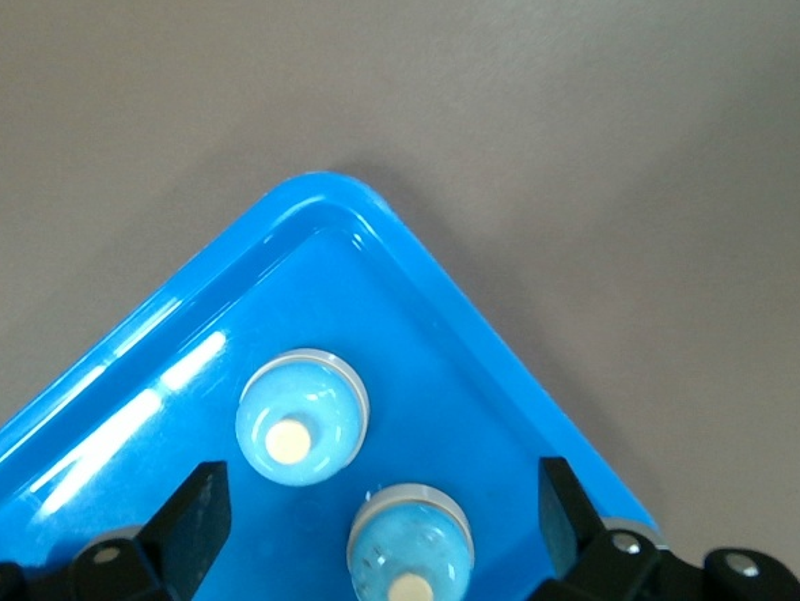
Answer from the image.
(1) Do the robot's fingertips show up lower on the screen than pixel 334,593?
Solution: No
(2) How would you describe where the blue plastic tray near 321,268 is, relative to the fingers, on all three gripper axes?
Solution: Left by 3.7 centimetres, up by 5.2 centimetres, forward by 10.7 centimetres
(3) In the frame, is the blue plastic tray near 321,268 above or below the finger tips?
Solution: Above
